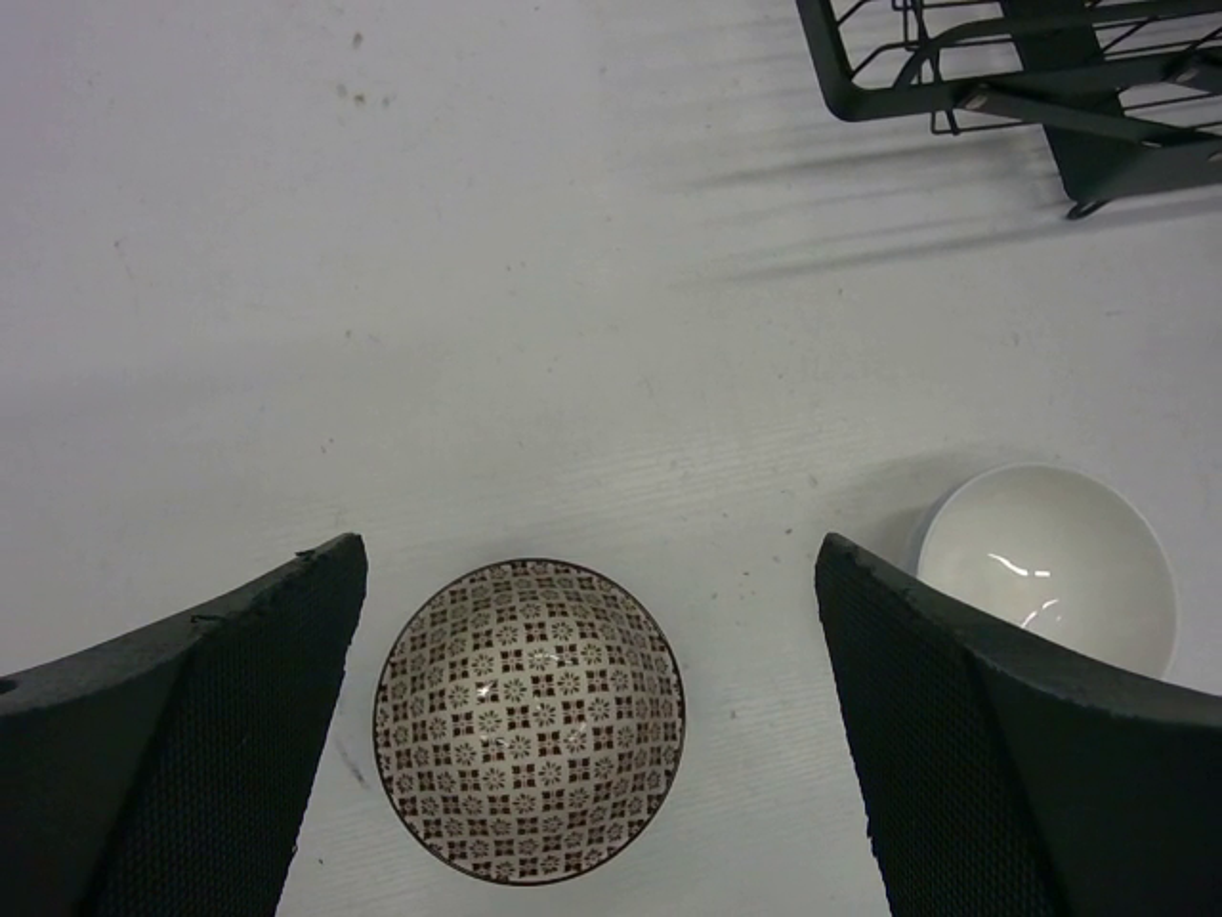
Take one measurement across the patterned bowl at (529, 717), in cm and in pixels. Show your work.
Real span ≈ 11.6 cm
Opposite edges: (373, 722), (684, 722)
Span in the image = 684 - 373 = 311 px
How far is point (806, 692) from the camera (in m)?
0.36
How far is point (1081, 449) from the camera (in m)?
0.40
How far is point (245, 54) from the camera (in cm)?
39.5
